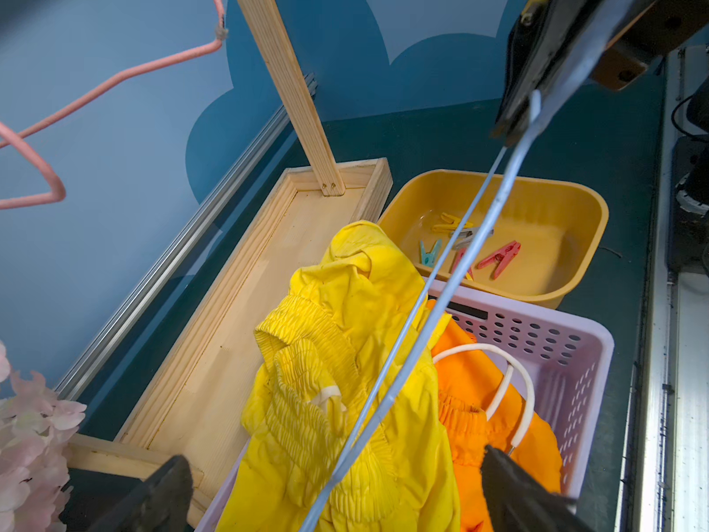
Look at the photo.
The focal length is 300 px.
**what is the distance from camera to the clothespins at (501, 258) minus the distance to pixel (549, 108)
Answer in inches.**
Estimated 10.4 in.

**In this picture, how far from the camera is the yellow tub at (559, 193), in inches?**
Maybe 15.1 in.

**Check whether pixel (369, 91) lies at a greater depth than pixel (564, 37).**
Yes.

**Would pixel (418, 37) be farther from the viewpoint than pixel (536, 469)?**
Yes.

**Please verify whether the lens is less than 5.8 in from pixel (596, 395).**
No.

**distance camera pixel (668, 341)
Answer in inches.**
The depth is 12.2 in.

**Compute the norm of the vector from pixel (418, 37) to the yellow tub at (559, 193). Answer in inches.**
Looks like 17.7 in.

